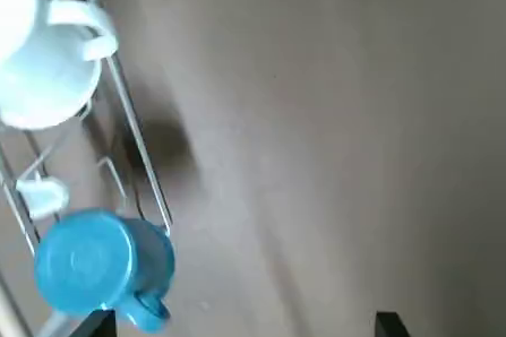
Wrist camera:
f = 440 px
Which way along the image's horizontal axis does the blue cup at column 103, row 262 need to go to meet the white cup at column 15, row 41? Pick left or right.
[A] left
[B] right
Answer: A
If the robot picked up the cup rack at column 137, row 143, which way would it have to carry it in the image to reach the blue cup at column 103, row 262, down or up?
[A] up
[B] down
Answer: B
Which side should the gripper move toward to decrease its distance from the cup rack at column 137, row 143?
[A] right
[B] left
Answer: B
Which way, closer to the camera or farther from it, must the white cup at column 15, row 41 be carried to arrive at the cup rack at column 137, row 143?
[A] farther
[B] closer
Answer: A
